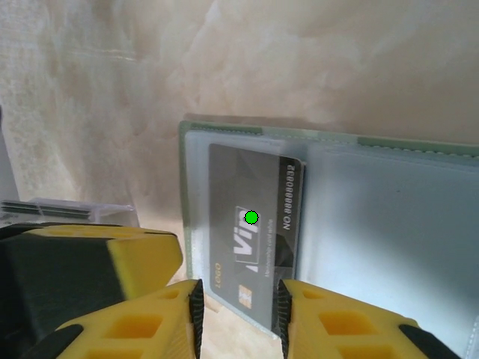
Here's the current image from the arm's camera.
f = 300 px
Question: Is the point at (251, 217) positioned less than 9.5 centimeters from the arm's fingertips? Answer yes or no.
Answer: yes

